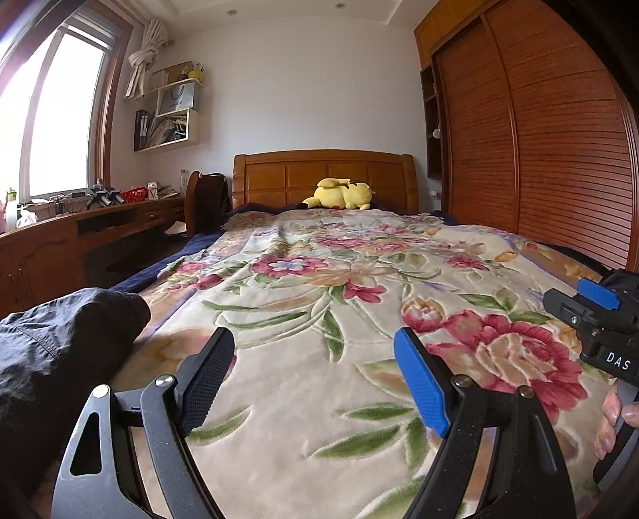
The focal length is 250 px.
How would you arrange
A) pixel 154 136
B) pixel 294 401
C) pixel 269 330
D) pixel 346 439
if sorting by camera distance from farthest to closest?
1. pixel 154 136
2. pixel 269 330
3. pixel 294 401
4. pixel 346 439

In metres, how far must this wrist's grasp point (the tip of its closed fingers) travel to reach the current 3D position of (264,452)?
0.143

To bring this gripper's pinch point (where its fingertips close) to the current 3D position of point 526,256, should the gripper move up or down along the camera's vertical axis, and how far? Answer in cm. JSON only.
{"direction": "up", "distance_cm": 7.1}

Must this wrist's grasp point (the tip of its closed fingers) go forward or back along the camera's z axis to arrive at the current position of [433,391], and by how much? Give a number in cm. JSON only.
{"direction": "back", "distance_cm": 6.1}

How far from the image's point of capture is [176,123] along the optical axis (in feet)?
4.735

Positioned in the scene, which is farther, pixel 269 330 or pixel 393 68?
pixel 393 68

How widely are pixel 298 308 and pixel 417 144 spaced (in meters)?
1.921

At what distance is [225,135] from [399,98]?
1450mm

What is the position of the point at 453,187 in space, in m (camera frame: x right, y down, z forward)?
(0.939, -0.545, 1.411)

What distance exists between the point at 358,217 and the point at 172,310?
3.903 ft

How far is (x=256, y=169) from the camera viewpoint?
1.703m

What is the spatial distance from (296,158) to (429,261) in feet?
4.575

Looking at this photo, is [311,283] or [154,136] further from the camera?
[154,136]

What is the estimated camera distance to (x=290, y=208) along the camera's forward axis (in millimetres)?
1543

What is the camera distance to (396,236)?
1033 millimetres

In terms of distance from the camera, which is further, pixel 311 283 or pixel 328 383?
pixel 311 283

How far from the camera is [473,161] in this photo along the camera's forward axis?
1156 mm

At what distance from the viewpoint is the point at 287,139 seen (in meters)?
1.708

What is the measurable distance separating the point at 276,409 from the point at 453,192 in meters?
1.669

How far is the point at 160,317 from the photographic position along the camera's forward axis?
377 millimetres

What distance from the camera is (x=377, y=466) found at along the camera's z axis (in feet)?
0.507

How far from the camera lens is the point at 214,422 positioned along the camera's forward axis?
19.8 centimetres

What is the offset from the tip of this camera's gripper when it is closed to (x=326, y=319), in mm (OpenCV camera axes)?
(22, 50, 271)

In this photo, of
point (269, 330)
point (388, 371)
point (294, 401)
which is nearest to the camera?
point (294, 401)

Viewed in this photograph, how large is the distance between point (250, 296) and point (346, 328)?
0.204 meters

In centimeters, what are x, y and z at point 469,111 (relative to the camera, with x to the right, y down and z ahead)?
(96.4, -97.2, 107.4)

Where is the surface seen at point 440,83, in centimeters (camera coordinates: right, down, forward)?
(90.4, -131.6, 121.7)
